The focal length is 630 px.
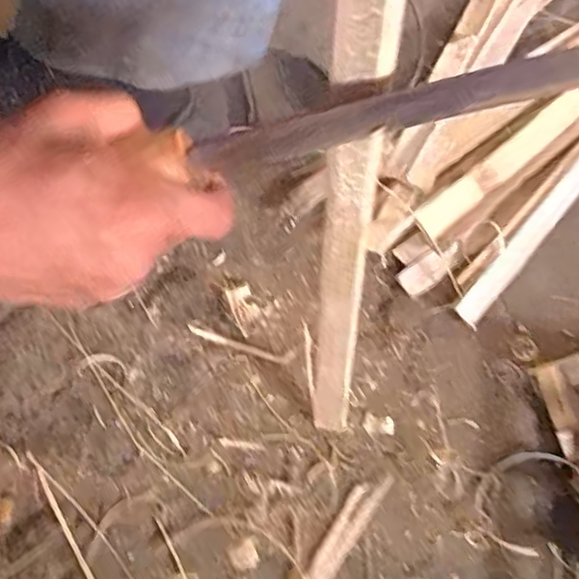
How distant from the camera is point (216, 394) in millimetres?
477

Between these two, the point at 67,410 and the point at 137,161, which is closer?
the point at 137,161

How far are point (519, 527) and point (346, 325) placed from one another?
0.225 metres

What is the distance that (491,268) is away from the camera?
0.507 meters

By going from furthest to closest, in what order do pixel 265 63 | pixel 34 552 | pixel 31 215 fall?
pixel 265 63 > pixel 34 552 > pixel 31 215

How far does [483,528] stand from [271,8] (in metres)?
0.396

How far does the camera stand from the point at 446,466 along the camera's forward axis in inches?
18.87

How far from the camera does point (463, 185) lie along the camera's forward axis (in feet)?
2.145

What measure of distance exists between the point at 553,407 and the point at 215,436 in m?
0.259

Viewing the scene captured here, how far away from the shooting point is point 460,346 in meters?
0.507

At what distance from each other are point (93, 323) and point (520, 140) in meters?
0.378

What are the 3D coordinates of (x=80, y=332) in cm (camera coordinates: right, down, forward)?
(-16.2, 3.3, 47.8)

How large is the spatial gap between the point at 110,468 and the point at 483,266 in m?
0.325

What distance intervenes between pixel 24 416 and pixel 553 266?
0.442 meters

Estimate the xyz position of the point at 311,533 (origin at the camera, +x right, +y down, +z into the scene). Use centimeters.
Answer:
(1.5, 17.6, 45.8)

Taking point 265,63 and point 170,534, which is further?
point 265,63

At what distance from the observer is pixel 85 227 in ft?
0.757

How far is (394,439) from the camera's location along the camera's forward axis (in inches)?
19.02

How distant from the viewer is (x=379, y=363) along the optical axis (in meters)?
0.498

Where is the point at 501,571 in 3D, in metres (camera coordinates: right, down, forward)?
(0.151, 0.201, 0.461)

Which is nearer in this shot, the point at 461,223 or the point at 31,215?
the point at 31,215

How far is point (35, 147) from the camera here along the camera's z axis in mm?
233

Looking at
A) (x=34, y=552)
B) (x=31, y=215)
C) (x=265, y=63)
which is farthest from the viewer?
(x=265, y=63)
